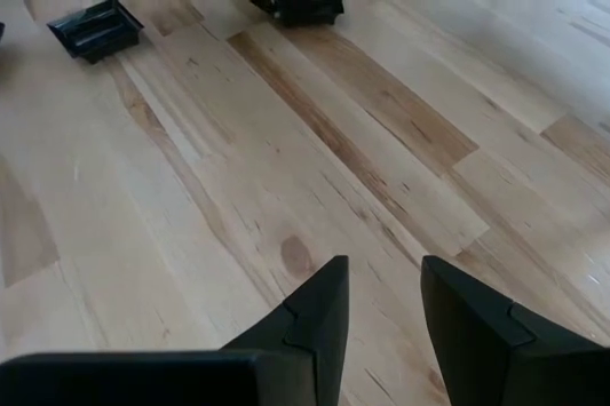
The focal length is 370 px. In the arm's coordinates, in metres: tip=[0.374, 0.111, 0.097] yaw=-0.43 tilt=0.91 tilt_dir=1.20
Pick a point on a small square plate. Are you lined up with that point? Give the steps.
Small square plate: at (92, 29)
Spot straight below the gripper: (387, 343)
Offset right in the image: about -0.248 m
Offset up in the image: about 0.256 m
Image right, in the arm's axes = (cos(yaw), sin(yaw)) = (cos(-0.43), sin(-0.43)) = (0.909, -0.417)
Image up, in the arm's axes = (-sin(yaw), cos(yaw)) = (0.417, 0.909)
Move = offset right * image right + offset up * image up = -0.248 * (0.909, -0.417) + 0.256 * (0.417, 0.909) = (-0.119, 0.336) m
Goal = tip + move = (0.374, 0.111) + (-0.119, 0.336) = (0.255, 0.447) m
Distance to move = sqrt((-0.119)^2 + 0.336^2) = 0.356 m
Lined up (within 0.02 m)? 0.356 >= 0.02, so no
